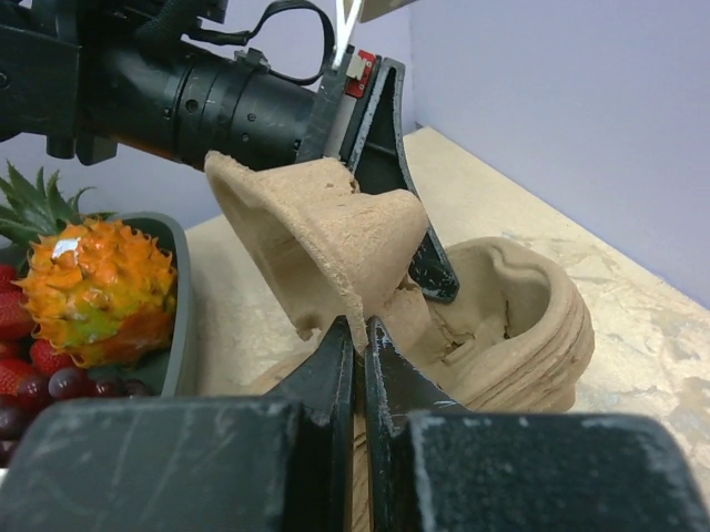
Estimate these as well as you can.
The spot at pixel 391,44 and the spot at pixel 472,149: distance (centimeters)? 15.1 centimeters
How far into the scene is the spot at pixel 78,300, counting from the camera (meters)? 0.277 meters
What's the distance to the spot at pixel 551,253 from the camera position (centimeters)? 37.5 centimeters
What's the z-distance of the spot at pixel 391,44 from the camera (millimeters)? 494 millimeters
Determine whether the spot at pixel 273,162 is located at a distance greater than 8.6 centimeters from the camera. Yes
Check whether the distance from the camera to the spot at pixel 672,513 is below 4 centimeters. Yes
